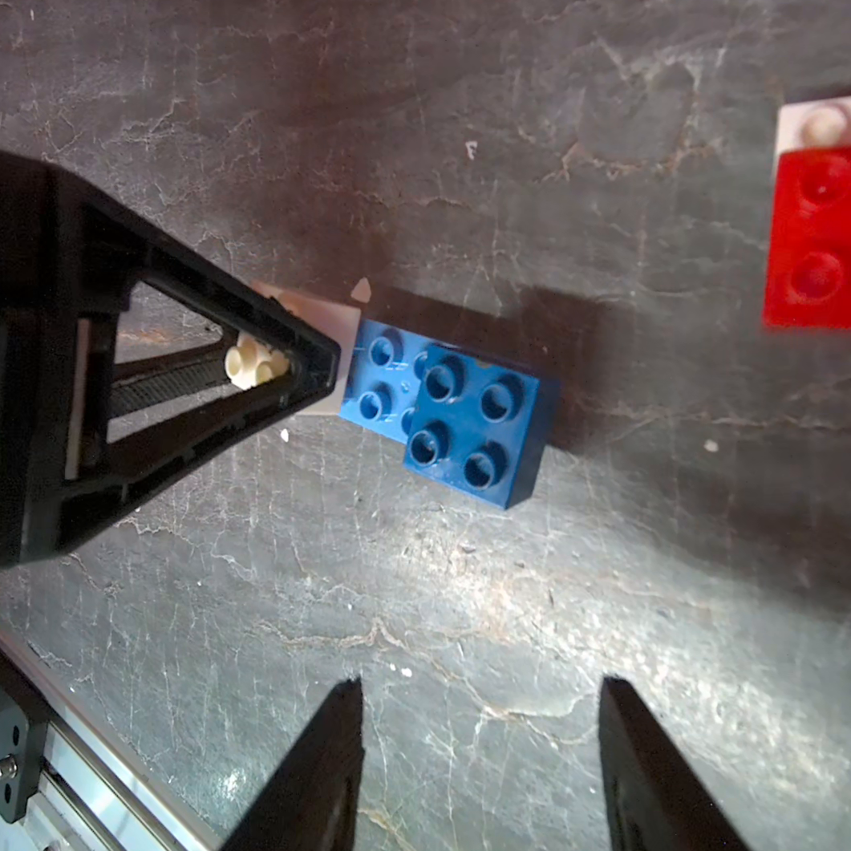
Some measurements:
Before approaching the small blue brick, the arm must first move zero centimetres left and two centimetres up.
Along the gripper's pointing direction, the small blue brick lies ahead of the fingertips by six centimetres.
